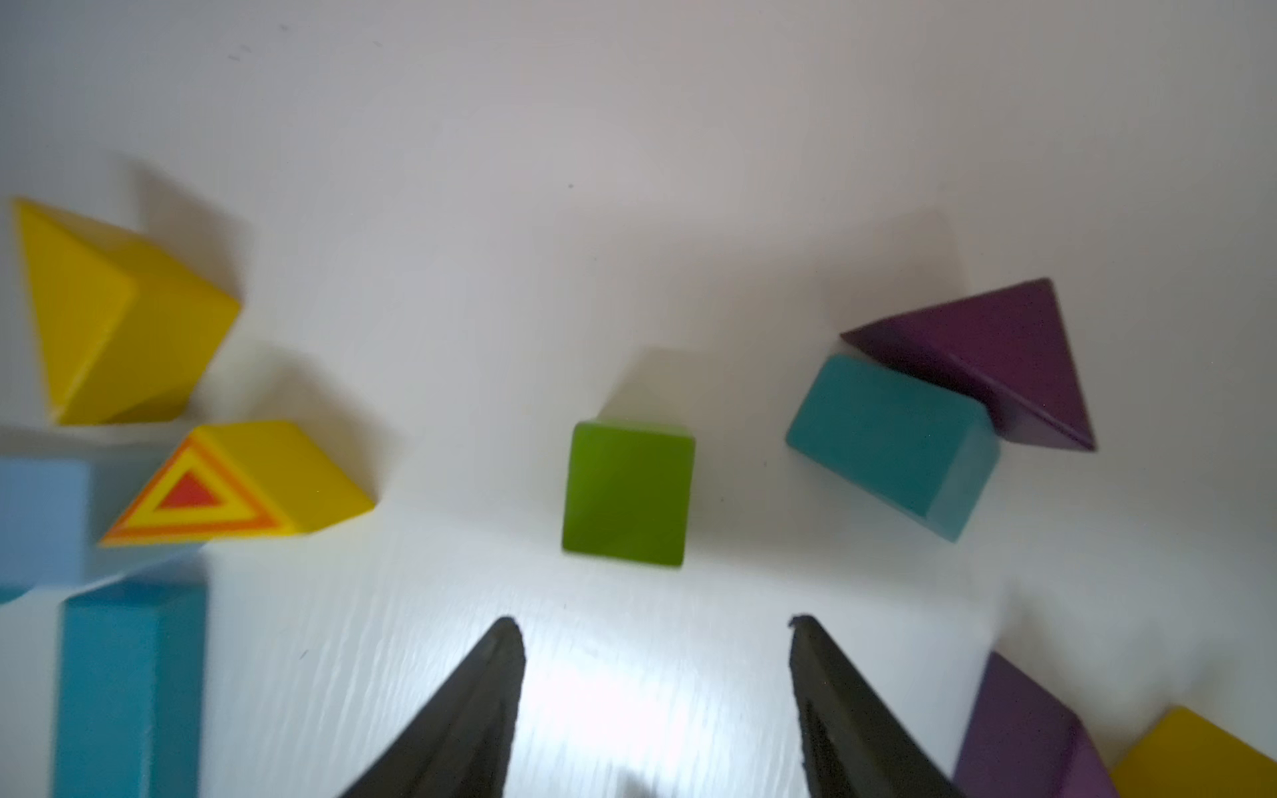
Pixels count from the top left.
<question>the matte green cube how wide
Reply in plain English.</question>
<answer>The real width of the matte green cube is roughly 3.0 cm.</answer>
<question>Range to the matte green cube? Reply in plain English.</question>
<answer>Relative to the camera, the matte green cube sits at a depth of 10.7 cm.</answer>
